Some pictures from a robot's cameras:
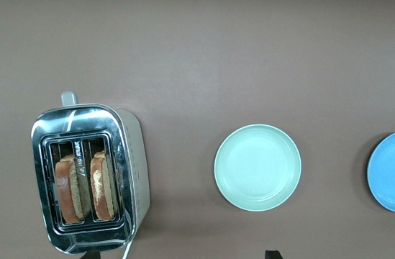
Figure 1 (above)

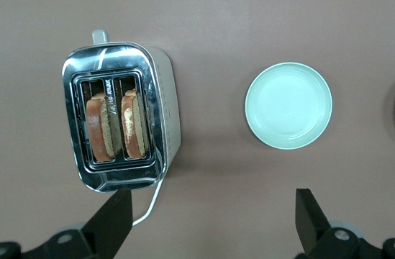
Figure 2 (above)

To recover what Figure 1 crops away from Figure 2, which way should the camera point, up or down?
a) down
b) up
a) down
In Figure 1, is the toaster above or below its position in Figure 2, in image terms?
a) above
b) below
b) below
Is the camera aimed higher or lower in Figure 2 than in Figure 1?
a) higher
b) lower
b) lower
